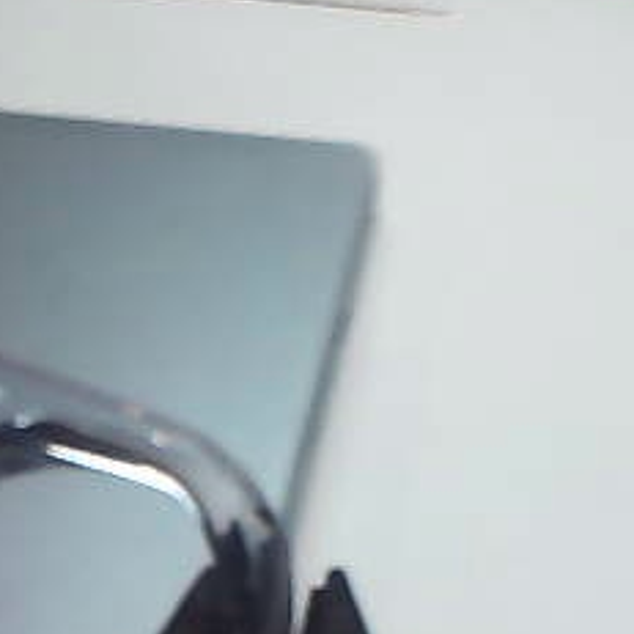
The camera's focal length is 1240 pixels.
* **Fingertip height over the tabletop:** 159 millimeters
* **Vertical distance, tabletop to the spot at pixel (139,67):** 0 millimeters
